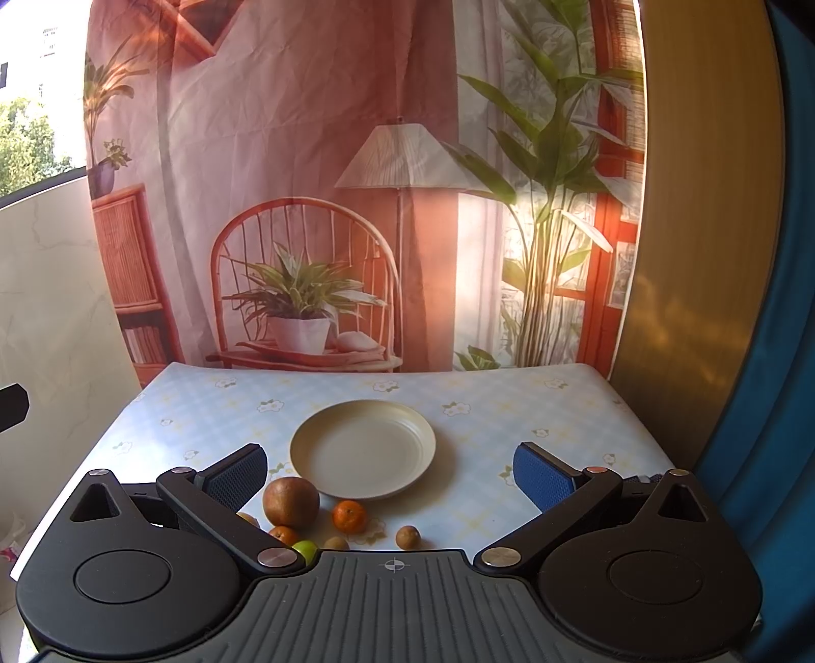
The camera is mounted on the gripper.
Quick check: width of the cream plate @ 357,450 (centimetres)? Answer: 19.5 cm
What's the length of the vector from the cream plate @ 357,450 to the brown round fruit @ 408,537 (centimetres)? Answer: 17.5 cm
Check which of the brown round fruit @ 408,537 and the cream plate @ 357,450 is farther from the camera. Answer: the cream plate
